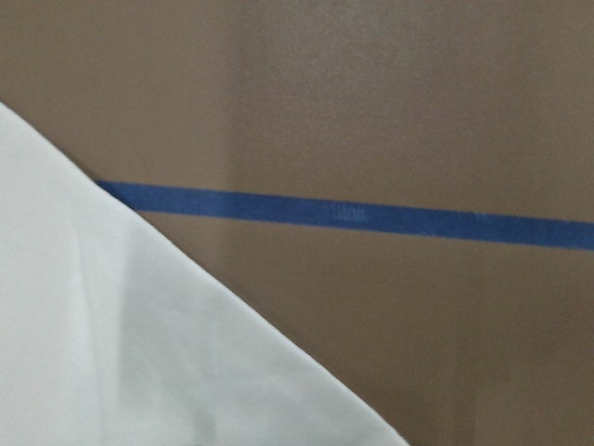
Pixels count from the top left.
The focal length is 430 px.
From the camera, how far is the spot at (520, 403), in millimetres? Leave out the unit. 154
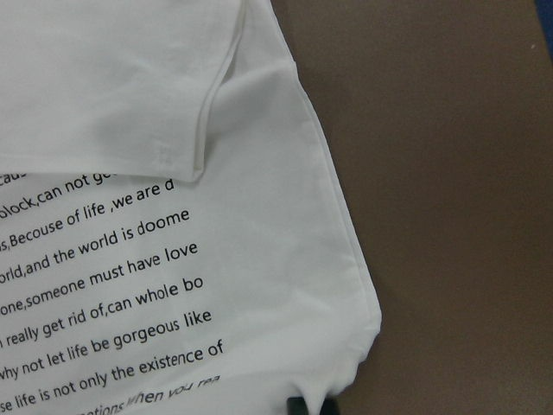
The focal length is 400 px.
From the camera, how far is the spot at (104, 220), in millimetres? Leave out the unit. 280
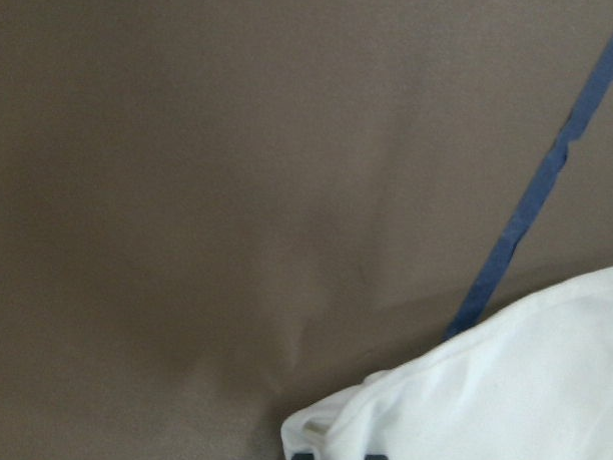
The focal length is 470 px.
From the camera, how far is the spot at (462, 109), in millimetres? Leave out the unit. 154
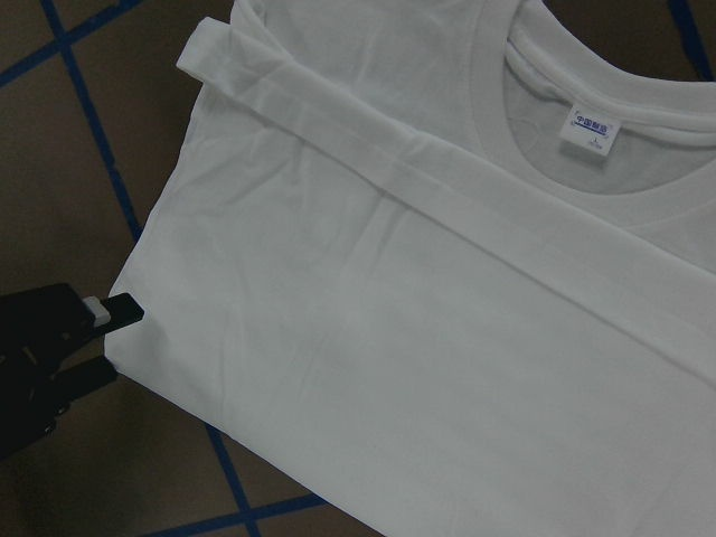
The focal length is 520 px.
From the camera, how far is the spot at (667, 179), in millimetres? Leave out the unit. 307
